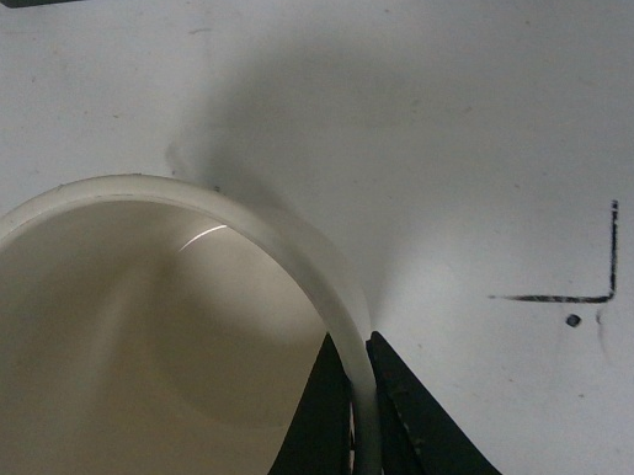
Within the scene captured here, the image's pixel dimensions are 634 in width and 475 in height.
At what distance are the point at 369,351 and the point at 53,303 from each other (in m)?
0.079

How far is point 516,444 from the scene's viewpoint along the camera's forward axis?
0.605 feet

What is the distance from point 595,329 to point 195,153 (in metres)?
0.166

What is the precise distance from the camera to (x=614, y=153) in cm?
18.0

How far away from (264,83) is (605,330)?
15.8 centimetres

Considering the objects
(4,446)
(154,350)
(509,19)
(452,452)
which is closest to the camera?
(452,452)

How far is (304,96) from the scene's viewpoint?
194mm

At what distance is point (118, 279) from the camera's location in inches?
5.74

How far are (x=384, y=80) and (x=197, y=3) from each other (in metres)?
0.085

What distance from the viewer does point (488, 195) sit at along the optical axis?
185mm

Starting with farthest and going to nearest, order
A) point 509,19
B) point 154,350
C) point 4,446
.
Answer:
point 509,19, point 154,350, point 4,446

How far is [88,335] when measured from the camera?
0.135 metres

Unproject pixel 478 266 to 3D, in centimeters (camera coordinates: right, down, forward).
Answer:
(6.0, 1.1, 18.5)

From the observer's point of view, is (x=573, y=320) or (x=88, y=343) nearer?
(x=88, y=343)

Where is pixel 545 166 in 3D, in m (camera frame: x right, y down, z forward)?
(0.084, -0.026, 0.182)

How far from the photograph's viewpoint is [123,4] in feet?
0.671

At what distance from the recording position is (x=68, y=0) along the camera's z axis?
20.7cm

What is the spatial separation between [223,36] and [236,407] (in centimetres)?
14.5

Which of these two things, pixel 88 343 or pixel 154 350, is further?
pixel 154 350

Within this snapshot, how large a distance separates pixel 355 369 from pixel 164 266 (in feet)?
0.340

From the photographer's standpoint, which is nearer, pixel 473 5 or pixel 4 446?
pixel 4 446

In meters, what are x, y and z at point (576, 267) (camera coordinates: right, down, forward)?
(0.094, 0.011, 0.182)

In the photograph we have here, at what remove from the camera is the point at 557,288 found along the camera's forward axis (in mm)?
182
